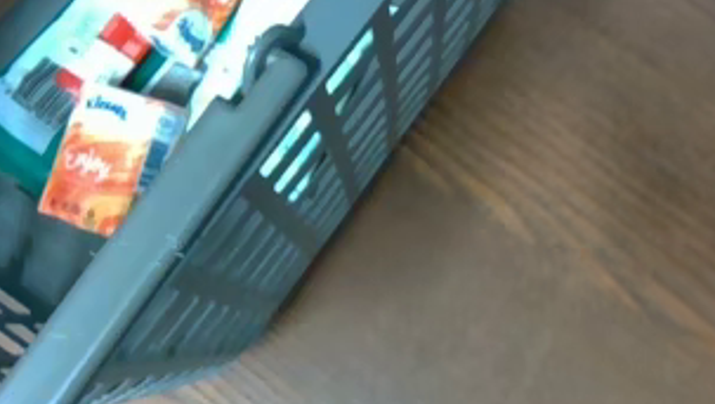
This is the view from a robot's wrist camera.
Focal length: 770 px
Question: What's the 3D distance the spot at pixel <164, 199> to the spot at pixel <48, 57>?
Answer: 12.8 inches

Question: Has the spot at pixel <57, 142> got more than 10 inches of space between it and the camera? True or false?
Answer: true

Question: What's the length of the vector from the spot at pixel <435, 388> to the spot at pixel <402, 275>?
Answer: 2.7 inches

Question: Along the viewing direction, how far away is the spot at pixel <164, 199>?
Answer: 7.5 inches

Question: What's the depth of the spot at pixel <128, 86> in this frame?
Answer: 18.4 inches

